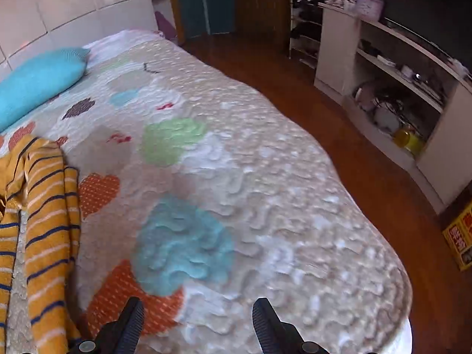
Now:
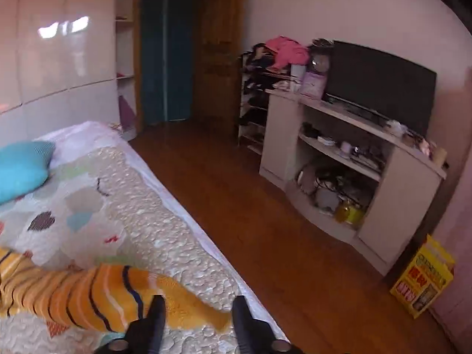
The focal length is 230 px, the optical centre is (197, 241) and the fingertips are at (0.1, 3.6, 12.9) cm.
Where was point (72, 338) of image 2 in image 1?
[111, 214]
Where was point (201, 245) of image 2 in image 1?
[278, 111]
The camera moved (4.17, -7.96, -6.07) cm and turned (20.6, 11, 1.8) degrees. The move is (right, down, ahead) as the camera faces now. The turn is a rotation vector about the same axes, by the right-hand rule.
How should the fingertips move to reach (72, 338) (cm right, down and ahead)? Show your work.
In image 1: (111, 214)
Lens distortion: too large to triangulate
Depth ≈ 26.0 cm
Right of the camera ≈ -17.1 cm
Down from the camera ≈ 13.1 cm
From the fingertips = (right, down, depth) - fingertips = (-17.1, 13.1, 26.0) - (0.1, 3.6, 12.9) = (-17.2, 9.5, 13.1) cm
Between the fingers? no
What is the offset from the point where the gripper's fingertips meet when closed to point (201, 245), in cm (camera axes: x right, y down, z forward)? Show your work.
In image 1: (278, 111)
Lens distortion: too large to triangulate
Depth ≈ 38.2 cm
Right of the camera = (x - centre x) × depth / focal length = (201 - 197) × 38.2 / 230 = 0.7 cm
Down from the camera = (y - centre y) × depth / focal length = (245 - 241) × 38.2 / 230 = 0.7 cm
From the fingertips = (right, down, depth) - fingertips = (0.7, 0.7, 38.2) - (0.1, 3.6, 12.9) = (0.6, -2.9, 25.3) cm
Between the fingers? no
